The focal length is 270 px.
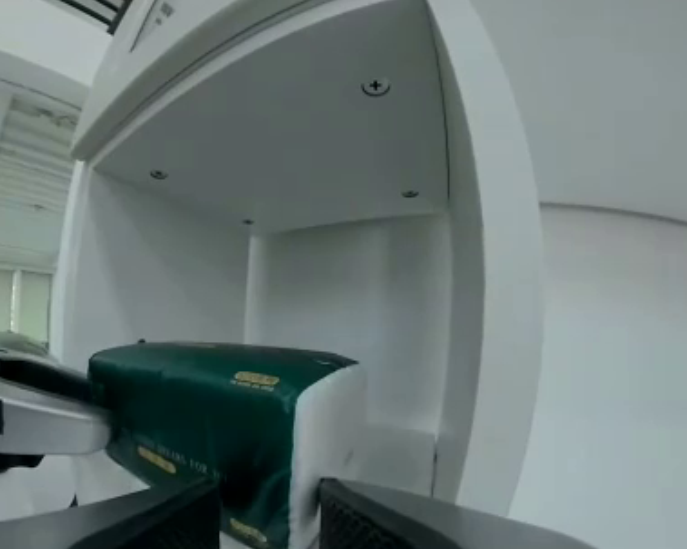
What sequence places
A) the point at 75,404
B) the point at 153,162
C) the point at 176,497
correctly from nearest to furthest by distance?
1. the point at 176,497
2. the point at 75,404
3. the point at 153,162

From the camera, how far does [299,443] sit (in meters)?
0.079

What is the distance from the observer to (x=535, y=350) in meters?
0.055

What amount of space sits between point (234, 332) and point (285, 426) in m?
0.261

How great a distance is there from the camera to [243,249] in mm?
340

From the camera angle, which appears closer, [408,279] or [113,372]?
[113,372]

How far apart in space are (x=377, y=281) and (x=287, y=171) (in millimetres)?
142

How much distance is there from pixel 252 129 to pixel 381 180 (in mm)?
106

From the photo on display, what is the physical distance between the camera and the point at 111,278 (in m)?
0.177

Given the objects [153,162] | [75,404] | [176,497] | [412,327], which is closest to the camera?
[176,497]

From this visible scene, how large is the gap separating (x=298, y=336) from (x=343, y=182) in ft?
0.582

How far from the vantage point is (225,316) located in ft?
0.991

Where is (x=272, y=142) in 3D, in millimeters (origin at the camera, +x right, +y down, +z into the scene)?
(-43, -90, 179)

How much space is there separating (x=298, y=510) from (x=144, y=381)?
0.090 meters

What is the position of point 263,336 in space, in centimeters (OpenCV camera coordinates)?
(-10.0, 7.6, 33.0)

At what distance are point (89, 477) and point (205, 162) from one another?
269 mm

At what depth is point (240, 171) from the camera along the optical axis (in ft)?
0.687

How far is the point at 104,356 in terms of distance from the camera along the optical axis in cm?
11.2

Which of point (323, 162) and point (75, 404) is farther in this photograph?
point (323, 162)

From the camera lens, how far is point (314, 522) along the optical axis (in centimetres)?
8.1

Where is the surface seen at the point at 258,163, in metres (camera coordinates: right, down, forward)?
(-0.061, -0.086, 0.202)

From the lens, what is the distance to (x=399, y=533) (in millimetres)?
52

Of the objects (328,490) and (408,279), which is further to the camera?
(408,279)
